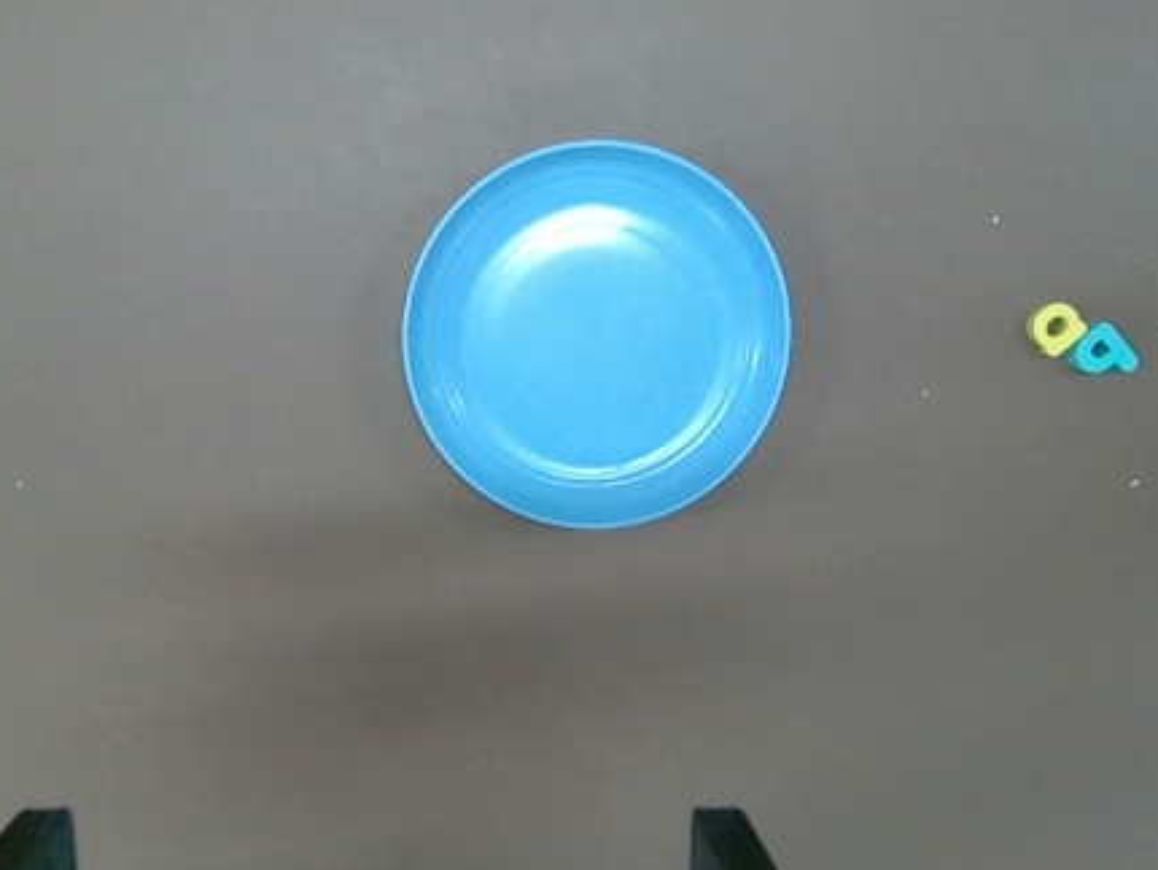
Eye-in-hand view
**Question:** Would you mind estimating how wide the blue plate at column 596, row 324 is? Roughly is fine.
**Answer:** Roughly 20 cm.

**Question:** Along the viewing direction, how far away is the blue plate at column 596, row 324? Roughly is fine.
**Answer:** Roughly 55 cm.

